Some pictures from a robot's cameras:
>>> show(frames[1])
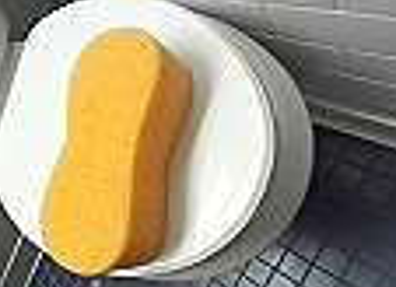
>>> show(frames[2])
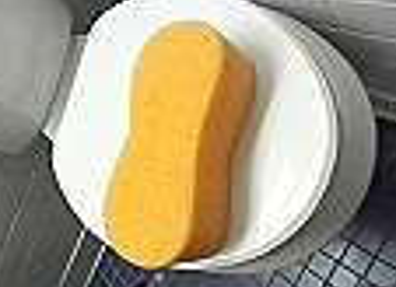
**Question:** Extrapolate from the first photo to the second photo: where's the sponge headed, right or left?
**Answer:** right

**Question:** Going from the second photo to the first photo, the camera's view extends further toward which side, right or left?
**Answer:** right

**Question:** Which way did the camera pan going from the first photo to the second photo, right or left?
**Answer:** left

